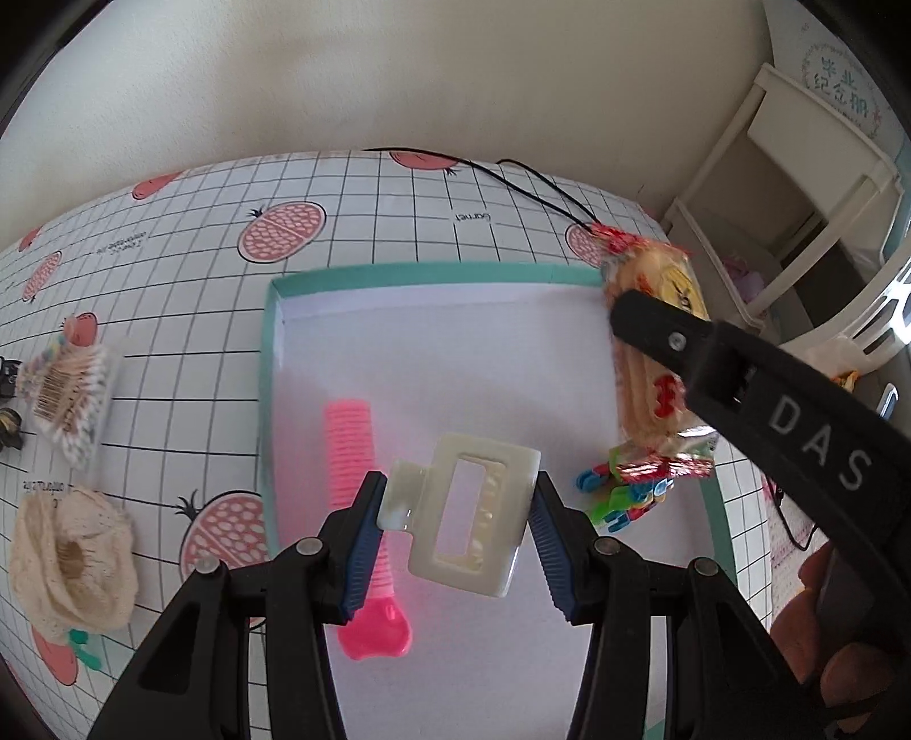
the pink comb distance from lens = 0.111 m
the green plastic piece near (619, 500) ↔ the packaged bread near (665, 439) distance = 0.055 m
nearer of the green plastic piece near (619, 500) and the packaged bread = The packaged bread
